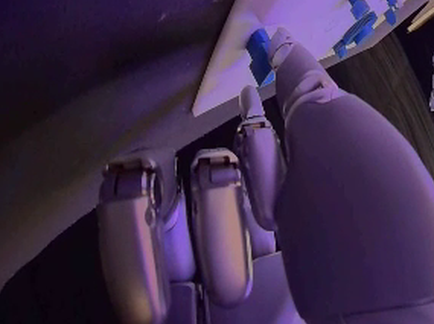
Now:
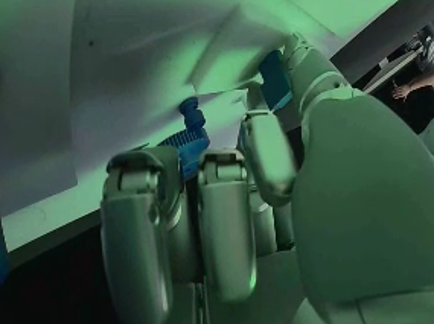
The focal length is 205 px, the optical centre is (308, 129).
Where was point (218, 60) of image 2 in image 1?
out of view
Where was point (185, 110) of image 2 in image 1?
out of view
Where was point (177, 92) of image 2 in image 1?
out of view
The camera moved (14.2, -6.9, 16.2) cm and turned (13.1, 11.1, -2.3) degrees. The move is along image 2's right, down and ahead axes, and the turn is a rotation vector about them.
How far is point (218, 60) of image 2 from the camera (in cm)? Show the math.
Same point in image 1: out of view, so can't triangulate
Depth by eye ≈ 9.7 cm
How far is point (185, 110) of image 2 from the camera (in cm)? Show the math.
Same point in image 1: out of view, so can't triangulate
Depth by eye ≈ 11.9 cm
